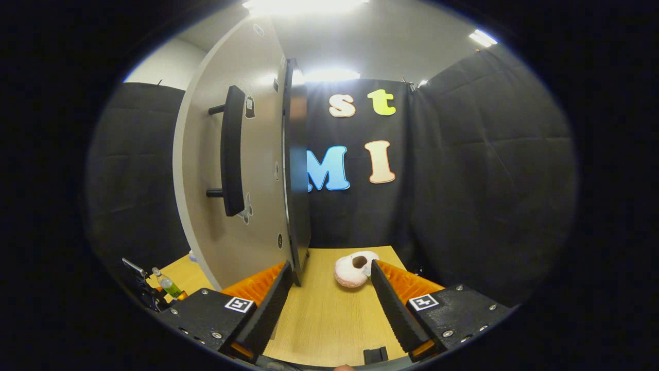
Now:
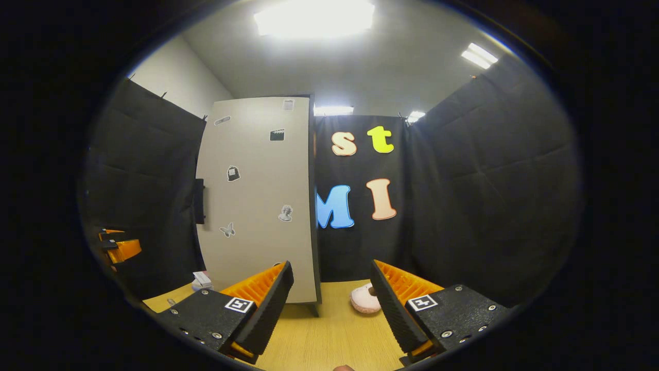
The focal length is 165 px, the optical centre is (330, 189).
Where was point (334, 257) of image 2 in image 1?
[327, 221]
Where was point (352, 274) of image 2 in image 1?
[344, 242]
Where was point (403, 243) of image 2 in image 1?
[401, 209]
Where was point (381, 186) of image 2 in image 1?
[380, 148]
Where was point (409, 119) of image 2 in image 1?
[413, 85]
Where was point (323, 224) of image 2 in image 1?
[318, 186]
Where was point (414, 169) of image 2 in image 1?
[417, 133]
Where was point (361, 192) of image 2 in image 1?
[359, 153]
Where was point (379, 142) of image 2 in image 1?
[380, 104]
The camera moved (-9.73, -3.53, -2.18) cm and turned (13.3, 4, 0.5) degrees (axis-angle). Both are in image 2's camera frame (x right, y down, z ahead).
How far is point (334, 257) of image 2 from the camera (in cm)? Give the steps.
Same point in image 1: (327, 221)
Lens distortion: too large to triangulate
Depth: about 95.3 cm
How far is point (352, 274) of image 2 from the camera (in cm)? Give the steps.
Same point in image 1: (344, 242)
Lens distortion: too large to triangulate
Depth: about 93.2 cm
